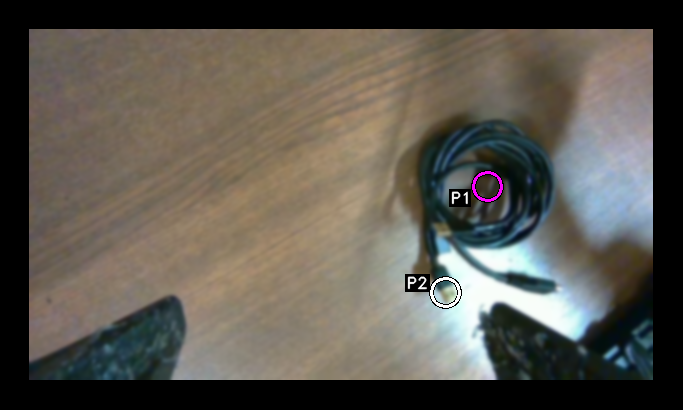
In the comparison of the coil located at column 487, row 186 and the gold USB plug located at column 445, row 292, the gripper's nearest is the gold USB plug.
